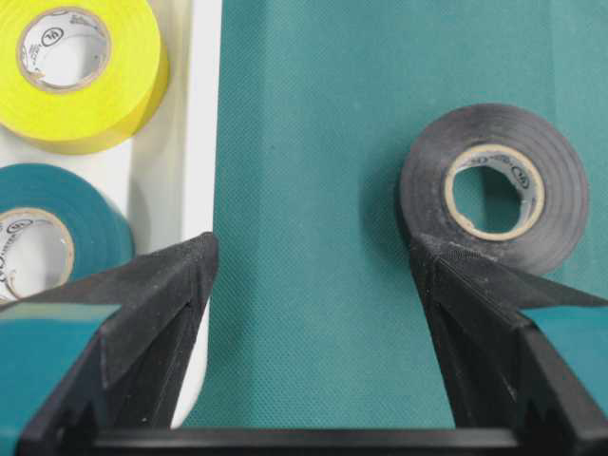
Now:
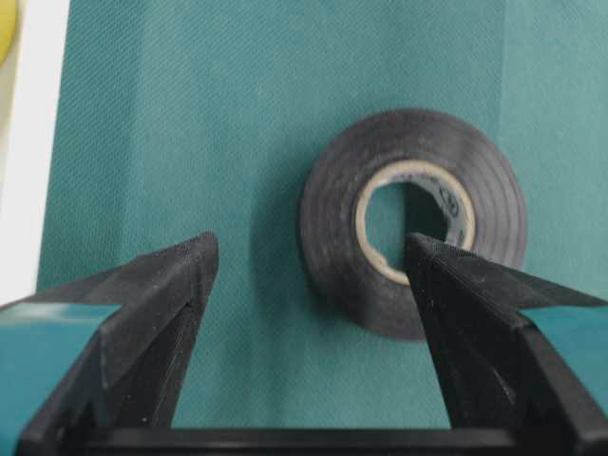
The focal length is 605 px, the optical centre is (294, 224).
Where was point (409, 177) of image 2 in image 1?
[485, 160]
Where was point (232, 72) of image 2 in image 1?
[334, 93]
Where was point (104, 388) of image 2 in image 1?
on the gripper
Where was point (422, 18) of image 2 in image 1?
[482, 38]
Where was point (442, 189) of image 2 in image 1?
[513, 167]
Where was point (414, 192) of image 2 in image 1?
[490, 172]
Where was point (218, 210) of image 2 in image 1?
[332, 199]
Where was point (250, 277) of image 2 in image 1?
[361, 250]
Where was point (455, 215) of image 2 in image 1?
[526, 186]
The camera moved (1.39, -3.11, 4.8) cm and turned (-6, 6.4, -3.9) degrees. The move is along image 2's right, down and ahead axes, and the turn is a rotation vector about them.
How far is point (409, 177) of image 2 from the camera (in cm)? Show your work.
Same point in image 1: (485, 160)
Lens distortion: small
With the camera's turn undone = (485, 160) rotated by (6, -6.4, 3.9) degrees = (421, 109)
Parallax in y = 109 - 177 = -68 px
Pixels from centre = 109 - 224 = -115 px
Depth = (focal length * move down - pixels from centre * move ahead) / parallax = (605 * (-3.11) - (-115) * 4.8) / (-68) = (-1881.55 - (-552)) / (-68) = -1329.55 / (-68) = 19.6 cm
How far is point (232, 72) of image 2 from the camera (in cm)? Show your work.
Same point in image 1: (334, 93)
Lens distortion: small
With the camera's turn undone = (334, 93) rotated by (6, -6.4, 3.9) degrees = (278, 26)
Parallax in x = 278 - 232 = 46 px
Pixels from centre = 278 - 294 = -16 px
Depth = (focal length * move right - pixels from centre * move ahead) / parallax = (605 * 1.39 - (-16) * 4.8) / 46 = (840.95 - (-76.8)) / 46 = 917.75 / 46 = 20.0 cm
